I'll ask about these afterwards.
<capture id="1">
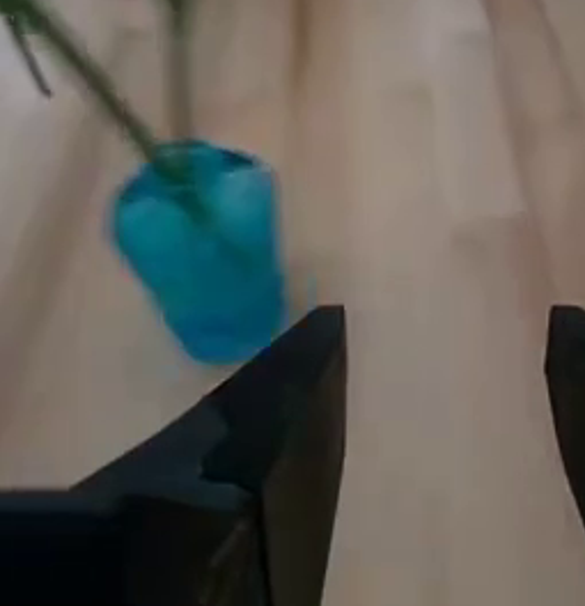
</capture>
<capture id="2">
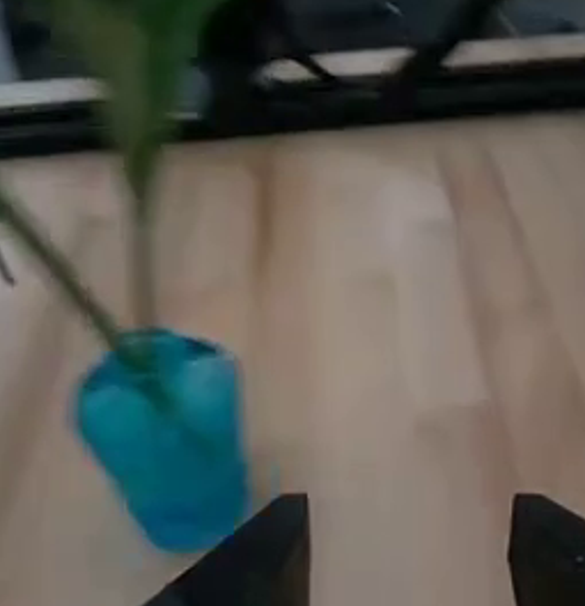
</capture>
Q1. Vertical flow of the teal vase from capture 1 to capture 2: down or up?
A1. down

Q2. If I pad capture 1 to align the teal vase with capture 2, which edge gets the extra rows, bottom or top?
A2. top

